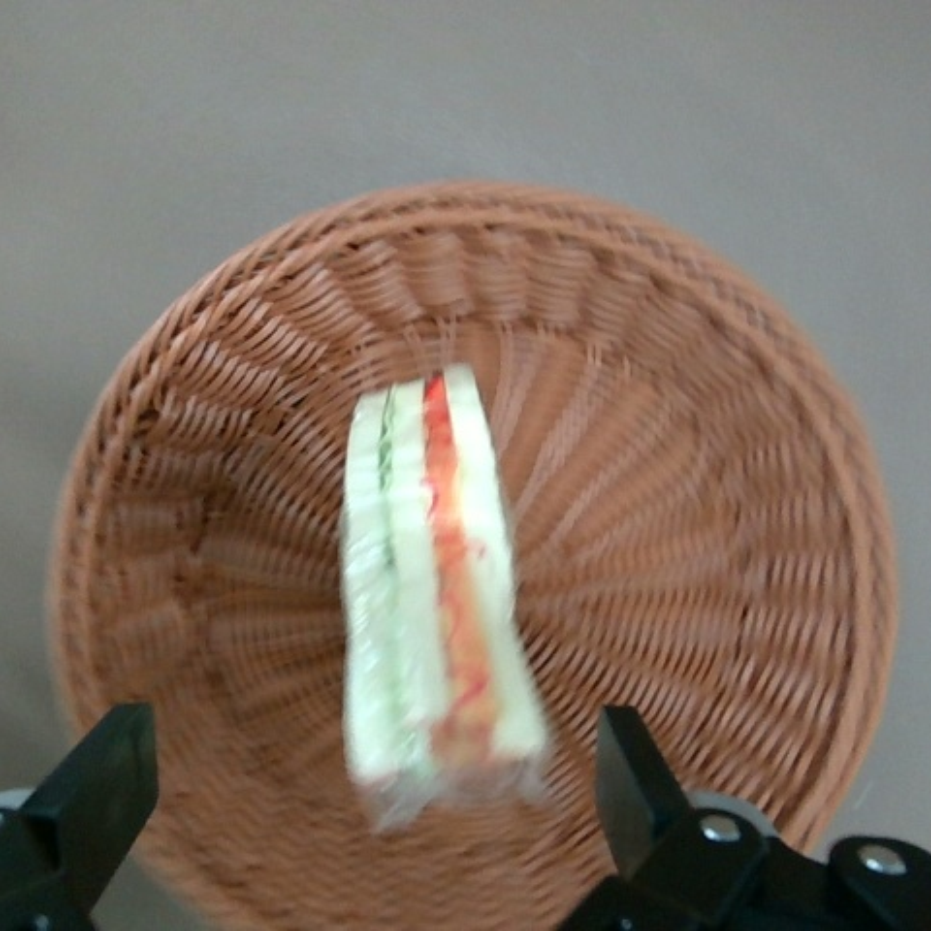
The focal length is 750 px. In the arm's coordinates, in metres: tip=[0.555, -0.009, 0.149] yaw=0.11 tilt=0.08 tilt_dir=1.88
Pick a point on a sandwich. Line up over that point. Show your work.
Sandwich: at (437, 582)
Spot straight below the gripper: (392, 666)
Offset right in the image ≈ 0.011 m
Offset up in the image ≈ 0.018 m
Image right, in the arm's axes = (cos(yaw), sin(yaw)) = (cos(0.11), sin(0.11)) = (0.994, 0.110)
Image up, in the arm's axes = (-sin(yaw), cos(yaw)) = (-0.110, 0.994)
Move = offset right × image right + offset up × image up = 0.011 × (0.994, 0.110) + 0.018 × (-0.110, 0.994) = (0.009, 0.019) m
Target = tip + move = (0.555, -0.009) + (0.009, 0.019) = (0.564, 0.010) m
Distance to move = √(0.009² + 0.019²) = 0.021 m
Lined up to begin with (within 0.02 m)? 0.021 ≥ 0.02, so no
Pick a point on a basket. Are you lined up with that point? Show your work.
Basket: at (200, 505)
Spot straight below the gripper: (392, 666)
Offset right in the image ≈ -0.083 m
Offset up in the image ≈ 0.029 m
Image right, in the arm's axes = (cos(yaw), sin(yaw)) = (cos(0.11), sin(0.11)) = (0.994, 0.110)
Image up, in the arm's axes = (-sin(yaw), cos(yaw)) = (-0.110, 0.994)
Move = offset right × image right + offset up × image up = -0.083 × (0.994, 0.110) + 0.029 × (-0.110, 0.994) = (-0.086, 0.020) m
Target = tip + move = (0.555, -0.009) + (-0.086, 0.020) = (0.469, 0.011) m
Distance to move = √((-0.086)² + 0.020²) = 0.088 m
Lined up (within 0.02 m)? 0.088 ≥ 0.02, so no
